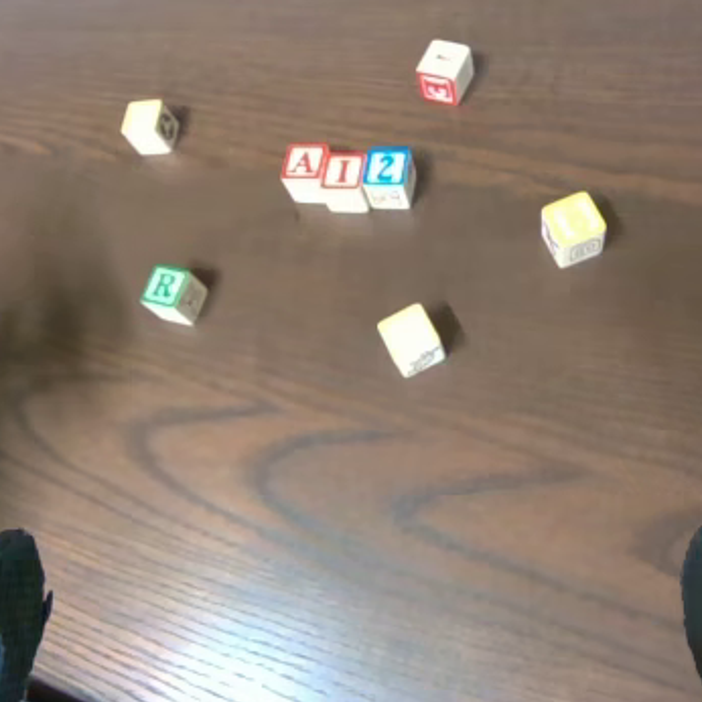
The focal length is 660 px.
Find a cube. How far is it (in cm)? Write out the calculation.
Pixel: (573, 228)
Edges: (559, 201), (587, 258)
Apparent size = √((587 - 559)² + (258 - 201)²) = 64 px
Actual size ≈ 3.9 cm
Depth = focal length × actual size / apparent size = 660 × 3.9 / 64 = 40.2 cm
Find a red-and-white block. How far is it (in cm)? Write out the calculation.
Pixel: (307, 155)
Edges: (300, 202), (307, 145)
Apparent size = √((307 - 300)² + (202 - 145)²) = 57 px
Actual size ≈ 4.0 cm
Depth = focal length × actual size / apparent size = 660 × 4.0 / 57 = 46.3 cm
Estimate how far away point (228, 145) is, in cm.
53.1
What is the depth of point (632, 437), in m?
0.372
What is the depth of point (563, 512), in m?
0.367
